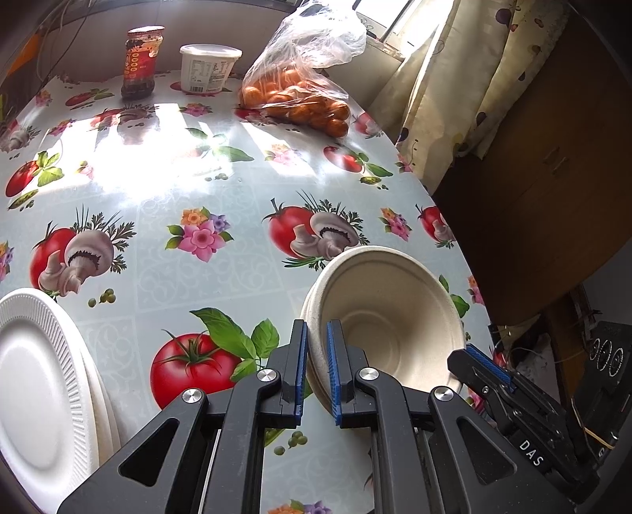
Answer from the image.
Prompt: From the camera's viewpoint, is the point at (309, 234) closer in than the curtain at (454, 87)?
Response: yes

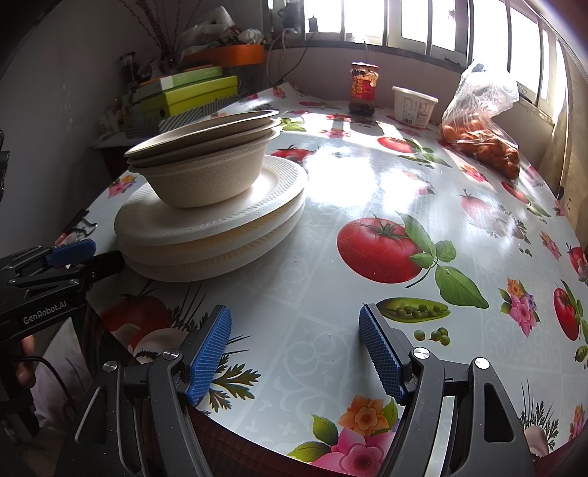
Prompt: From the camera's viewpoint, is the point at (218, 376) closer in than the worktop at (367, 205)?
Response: yes

